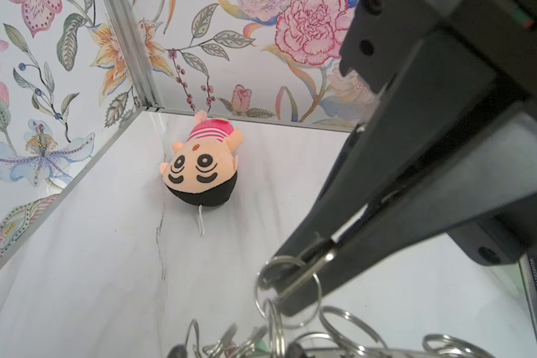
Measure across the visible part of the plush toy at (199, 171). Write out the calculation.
Physical span ≈ 15.4 cm
Edges: (183, 200), (229, 122)
Span in pixels = √((229 − 183)² + (200 − 122)²) = 91 px
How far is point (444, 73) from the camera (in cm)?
8.3
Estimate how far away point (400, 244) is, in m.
0.083
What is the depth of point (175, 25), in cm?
69.9
